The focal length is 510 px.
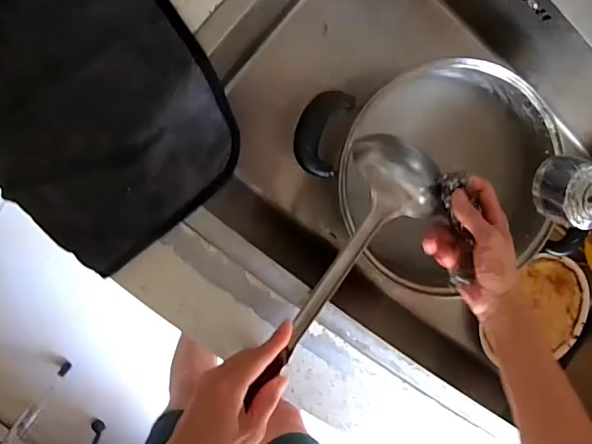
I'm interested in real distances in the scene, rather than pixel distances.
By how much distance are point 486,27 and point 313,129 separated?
0.888 ft

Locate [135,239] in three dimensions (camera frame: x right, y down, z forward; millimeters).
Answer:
(-140, 17, 427)

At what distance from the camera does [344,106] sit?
0.476m

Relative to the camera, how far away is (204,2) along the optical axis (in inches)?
15.26

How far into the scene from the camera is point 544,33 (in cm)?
47.5

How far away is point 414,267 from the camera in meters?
0.657

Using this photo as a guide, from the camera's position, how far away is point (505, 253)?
0.436m

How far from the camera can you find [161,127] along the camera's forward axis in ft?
1.342

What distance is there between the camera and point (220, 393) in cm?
38.2

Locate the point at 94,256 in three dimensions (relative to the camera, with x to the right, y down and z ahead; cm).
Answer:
(-18.1, 3.2, 42.8)

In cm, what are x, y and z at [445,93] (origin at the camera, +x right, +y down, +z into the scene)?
(18.0, -15.6, 58.1)

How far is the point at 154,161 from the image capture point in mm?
413

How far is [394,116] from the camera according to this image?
59.8cm
